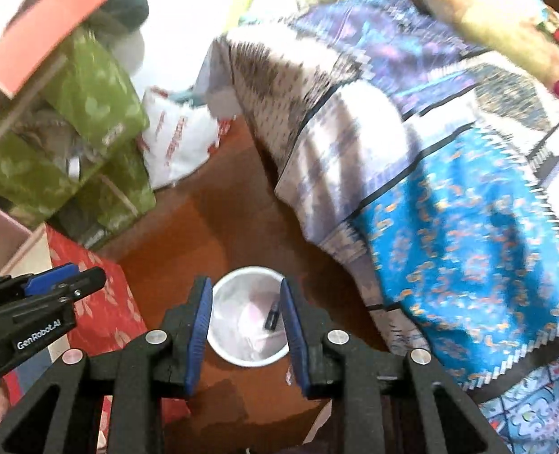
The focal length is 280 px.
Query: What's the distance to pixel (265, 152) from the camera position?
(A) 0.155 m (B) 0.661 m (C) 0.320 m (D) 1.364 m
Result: (B)
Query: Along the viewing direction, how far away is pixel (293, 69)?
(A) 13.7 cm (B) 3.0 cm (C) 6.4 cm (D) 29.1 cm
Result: (D)
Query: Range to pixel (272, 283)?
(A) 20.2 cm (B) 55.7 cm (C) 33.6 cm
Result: (B)
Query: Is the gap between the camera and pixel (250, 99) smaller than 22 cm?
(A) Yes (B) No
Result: (B)
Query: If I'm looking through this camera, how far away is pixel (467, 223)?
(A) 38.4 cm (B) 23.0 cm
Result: (B)
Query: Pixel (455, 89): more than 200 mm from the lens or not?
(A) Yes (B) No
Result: (A)
